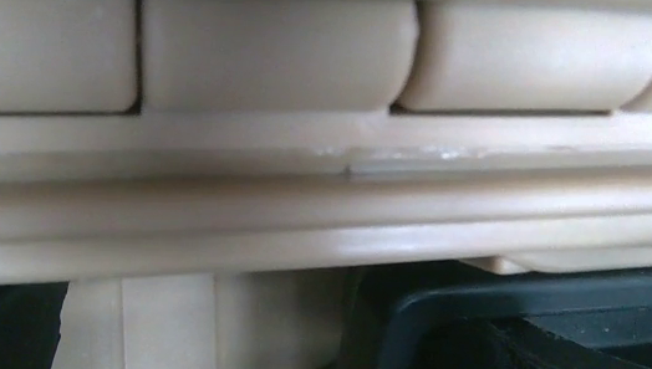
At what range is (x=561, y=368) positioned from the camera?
8.1cm

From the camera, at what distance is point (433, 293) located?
9.7 centimetres

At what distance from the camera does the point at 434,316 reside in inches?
3.92

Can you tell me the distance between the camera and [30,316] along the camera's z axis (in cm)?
11.3

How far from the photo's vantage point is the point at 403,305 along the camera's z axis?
9.8 cm

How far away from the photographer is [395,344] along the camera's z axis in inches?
4.01
